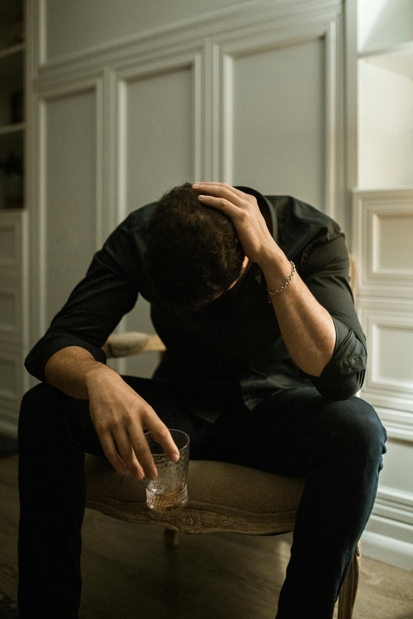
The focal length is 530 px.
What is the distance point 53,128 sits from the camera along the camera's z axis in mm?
2504

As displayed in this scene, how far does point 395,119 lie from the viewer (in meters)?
1.74

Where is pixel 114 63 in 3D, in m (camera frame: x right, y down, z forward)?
(-0.38, -1.02, 2.21)

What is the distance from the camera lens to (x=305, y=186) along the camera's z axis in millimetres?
1764

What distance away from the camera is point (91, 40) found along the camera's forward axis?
232 centimetres

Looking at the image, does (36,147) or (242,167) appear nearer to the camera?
(242,167)

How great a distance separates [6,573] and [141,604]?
40 centimetres

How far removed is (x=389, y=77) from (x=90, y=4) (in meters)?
1.38

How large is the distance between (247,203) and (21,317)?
1.90m

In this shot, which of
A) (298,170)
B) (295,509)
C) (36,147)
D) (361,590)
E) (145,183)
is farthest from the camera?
(36,147)

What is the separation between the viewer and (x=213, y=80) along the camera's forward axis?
1928 mm

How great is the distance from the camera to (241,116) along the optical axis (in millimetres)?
1900

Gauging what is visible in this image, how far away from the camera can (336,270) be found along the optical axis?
118 cm

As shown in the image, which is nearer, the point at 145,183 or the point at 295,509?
the point at 295,509

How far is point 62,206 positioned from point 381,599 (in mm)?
1977

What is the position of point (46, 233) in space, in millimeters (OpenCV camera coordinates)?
(-761, -361, 2539)

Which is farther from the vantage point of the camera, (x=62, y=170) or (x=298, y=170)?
(x=62, y=170)

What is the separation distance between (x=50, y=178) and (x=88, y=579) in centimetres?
179

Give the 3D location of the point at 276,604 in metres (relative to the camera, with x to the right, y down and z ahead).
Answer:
(0.17, 0.73, 1.31)

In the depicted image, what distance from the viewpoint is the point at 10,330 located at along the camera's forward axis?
2.65 meters

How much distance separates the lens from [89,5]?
233 cm

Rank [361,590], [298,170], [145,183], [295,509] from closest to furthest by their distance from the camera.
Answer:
[295,509] < [361,590] < [298,170] < [145,183]

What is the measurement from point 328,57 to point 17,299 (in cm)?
178
